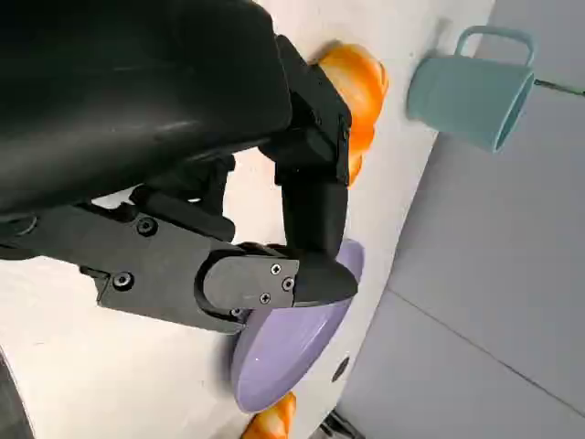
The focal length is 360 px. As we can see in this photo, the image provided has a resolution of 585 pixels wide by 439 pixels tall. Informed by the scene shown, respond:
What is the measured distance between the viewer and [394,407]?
0.638m

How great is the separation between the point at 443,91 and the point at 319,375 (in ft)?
1.378

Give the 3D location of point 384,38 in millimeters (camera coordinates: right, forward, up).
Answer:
(66, 270, 138)

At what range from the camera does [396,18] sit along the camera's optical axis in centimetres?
27.0

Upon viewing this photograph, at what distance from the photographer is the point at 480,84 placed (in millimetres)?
290

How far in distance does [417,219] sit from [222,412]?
1.140 feet

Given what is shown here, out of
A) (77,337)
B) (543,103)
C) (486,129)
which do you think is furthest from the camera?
(543,103)

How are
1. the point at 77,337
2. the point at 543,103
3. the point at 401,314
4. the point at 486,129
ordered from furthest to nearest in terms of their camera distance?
the point at 401,314 → the point at 543,103 → the point at 486,129 → the point at 77,337

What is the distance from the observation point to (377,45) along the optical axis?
0.267 m

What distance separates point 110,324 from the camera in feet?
0.625

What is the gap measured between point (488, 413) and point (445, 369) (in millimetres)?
78

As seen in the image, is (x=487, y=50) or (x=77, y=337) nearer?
(x=77, y=337)

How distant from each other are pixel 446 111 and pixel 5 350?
0.336 meters

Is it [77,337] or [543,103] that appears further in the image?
[543,103]

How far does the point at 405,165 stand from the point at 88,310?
0.355m

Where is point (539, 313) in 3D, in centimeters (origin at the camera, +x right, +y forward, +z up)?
(28.9, 42.5, -11.1)

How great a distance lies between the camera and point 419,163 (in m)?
0.457

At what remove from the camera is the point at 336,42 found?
0.751 ft

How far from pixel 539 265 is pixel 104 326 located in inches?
17.38

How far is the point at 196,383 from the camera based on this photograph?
28.5 centimetres

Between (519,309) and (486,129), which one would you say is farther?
(519,309)

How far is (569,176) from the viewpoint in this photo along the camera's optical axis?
0.377 metres

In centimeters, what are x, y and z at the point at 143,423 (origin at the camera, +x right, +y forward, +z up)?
(-10.9, 25.2, -14.4)
